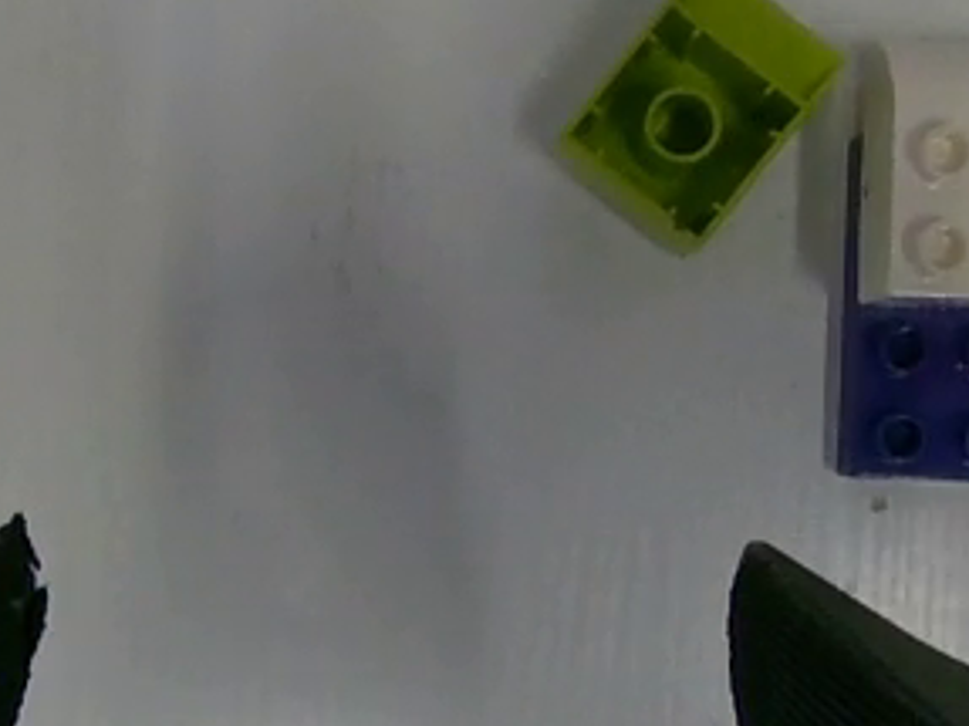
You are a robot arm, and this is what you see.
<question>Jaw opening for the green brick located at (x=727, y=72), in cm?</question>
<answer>It measures about 3.1 centimeters.</answer>
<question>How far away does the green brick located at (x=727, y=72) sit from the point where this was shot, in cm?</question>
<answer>It's about 22.9 centimeters away.</answer>
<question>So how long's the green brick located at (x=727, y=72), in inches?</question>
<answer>I'd say 1.8 inches.</answer>
